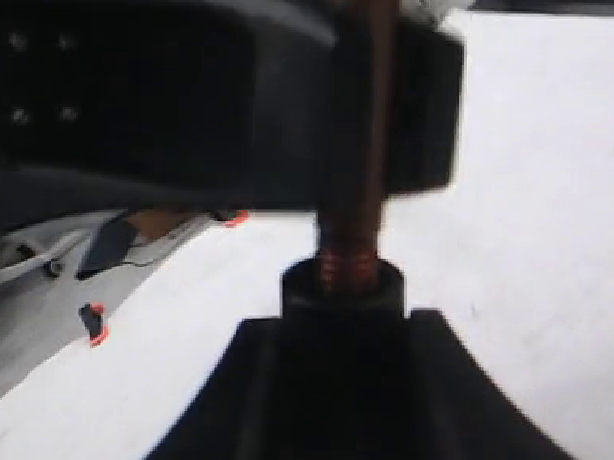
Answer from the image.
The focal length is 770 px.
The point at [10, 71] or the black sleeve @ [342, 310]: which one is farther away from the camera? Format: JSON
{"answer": "point at [10, 71]"}
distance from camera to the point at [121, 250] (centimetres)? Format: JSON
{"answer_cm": 293.0}
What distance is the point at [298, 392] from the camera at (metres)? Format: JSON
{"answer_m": 0.109}
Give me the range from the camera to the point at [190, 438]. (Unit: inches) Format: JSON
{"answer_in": 3.6}
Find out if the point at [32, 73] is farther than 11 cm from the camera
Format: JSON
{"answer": true}
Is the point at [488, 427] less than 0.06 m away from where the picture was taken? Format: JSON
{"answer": false}
